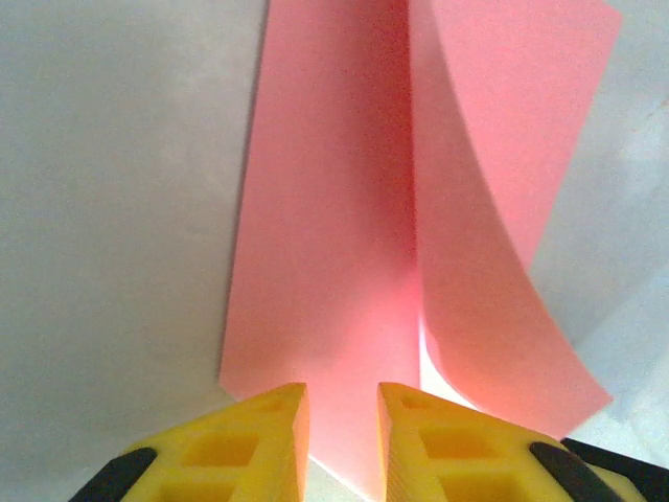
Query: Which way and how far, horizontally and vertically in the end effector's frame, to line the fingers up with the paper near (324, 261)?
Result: Left by 0.4 centimetres and up by 2.9 centimetres
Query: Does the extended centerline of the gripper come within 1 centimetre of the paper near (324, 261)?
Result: No
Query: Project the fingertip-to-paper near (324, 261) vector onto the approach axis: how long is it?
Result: About 1.3 centimetres
